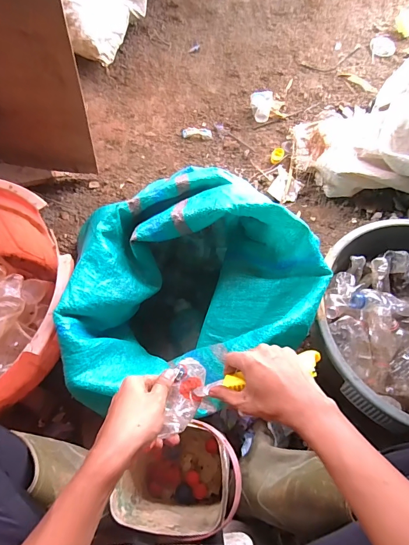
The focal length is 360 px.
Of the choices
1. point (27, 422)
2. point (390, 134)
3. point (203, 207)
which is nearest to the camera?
point (203, 207)

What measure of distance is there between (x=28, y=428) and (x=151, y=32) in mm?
1488

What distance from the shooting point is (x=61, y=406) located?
2.649ft

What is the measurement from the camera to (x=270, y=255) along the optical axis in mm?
710

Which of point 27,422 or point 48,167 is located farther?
point 48,167

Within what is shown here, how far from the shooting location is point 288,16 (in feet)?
4.772

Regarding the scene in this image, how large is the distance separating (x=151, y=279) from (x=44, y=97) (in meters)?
0.543

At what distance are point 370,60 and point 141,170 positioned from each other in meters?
1.000

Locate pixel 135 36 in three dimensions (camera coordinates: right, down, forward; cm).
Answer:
(-27.9, -95.1, 143.9)

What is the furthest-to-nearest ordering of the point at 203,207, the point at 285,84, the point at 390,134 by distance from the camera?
the point at 285,84, the point at 390,134, the point at 203,207

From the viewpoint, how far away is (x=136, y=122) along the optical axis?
4.093ft

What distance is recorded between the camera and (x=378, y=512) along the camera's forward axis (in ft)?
1.017

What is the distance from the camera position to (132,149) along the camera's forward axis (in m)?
1.190

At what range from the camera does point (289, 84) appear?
1.333 metres

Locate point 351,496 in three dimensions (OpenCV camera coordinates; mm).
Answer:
(134, 205, 326)

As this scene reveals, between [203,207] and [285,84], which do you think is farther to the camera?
[285,84]

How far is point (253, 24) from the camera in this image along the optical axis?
143.1 centimetres

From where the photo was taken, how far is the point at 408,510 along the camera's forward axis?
0.303 metres

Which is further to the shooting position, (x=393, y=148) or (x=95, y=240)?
(x=393, y=148)

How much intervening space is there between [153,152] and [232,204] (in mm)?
672

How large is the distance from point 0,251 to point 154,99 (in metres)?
0.763

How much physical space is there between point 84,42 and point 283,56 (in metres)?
0.738

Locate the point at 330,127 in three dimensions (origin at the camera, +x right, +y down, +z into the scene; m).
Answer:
(0.399, -0.462, 1.133)
